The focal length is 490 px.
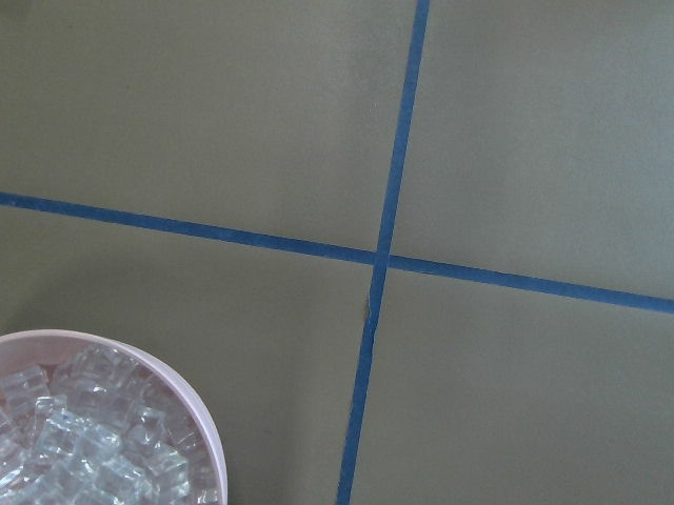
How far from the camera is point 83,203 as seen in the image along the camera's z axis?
378mm

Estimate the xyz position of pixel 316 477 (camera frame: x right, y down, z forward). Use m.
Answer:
(-0.016, 0.166, 0.358)

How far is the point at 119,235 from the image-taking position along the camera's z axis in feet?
1.232

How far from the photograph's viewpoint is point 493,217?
37.2 cm

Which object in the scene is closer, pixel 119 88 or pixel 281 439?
pixel 281 439

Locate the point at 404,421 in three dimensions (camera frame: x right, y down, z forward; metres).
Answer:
(0.049, 0.126, 0.360)

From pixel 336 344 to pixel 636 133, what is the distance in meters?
0.283

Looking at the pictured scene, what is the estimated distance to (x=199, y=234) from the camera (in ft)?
1.229

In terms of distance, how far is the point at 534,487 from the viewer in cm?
35.5

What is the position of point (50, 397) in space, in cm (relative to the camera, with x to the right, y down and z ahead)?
(-19.0, 9.7, 32.0)

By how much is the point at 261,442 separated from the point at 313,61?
0.295 m

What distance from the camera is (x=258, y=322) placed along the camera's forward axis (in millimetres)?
368

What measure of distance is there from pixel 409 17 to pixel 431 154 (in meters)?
0.112

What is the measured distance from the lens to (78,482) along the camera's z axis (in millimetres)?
300

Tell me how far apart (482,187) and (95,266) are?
0.996 feet

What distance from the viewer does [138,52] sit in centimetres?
38.8

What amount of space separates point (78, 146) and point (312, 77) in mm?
192

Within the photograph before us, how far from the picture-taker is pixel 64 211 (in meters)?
0.378

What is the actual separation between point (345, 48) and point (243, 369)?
0.262 m
